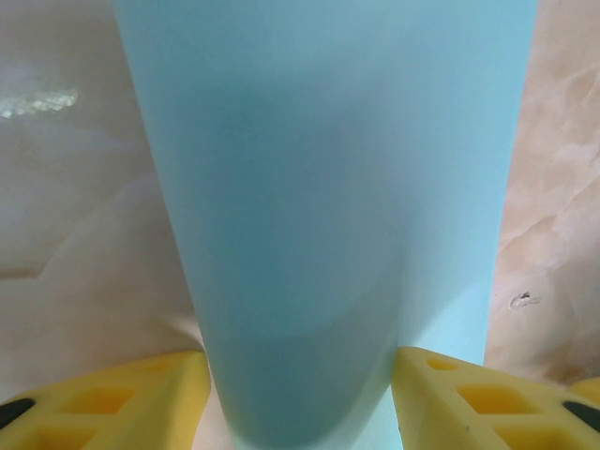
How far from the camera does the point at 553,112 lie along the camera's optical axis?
9.4 cm

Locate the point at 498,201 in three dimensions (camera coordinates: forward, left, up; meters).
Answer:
(0.099, -0.055, 0.007)

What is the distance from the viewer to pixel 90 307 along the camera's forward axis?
2.97 inches

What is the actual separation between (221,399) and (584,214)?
0.123 m

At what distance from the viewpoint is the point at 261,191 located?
2.84 inches

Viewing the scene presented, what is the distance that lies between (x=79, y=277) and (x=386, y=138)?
0.068m

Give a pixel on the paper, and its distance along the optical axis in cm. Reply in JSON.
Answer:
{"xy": [328, 187], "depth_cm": 7.7}

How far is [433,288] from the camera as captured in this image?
3.97 inches

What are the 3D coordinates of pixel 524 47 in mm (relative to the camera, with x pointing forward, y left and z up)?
(83, -52, 41)

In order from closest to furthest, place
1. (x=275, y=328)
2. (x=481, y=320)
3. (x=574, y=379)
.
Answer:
(x=275, y=328) → (x=481, y=320) → (x=574, y=379)

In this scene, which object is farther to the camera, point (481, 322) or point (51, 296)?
point (481, 322)

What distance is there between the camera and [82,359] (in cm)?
8.0

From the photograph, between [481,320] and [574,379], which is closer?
[481,320]

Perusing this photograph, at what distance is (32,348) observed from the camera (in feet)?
0.246

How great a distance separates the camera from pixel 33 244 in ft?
0.219

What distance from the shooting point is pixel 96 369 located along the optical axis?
0.268 feet

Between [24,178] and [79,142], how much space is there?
1.1cm

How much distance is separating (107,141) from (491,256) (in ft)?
0.339
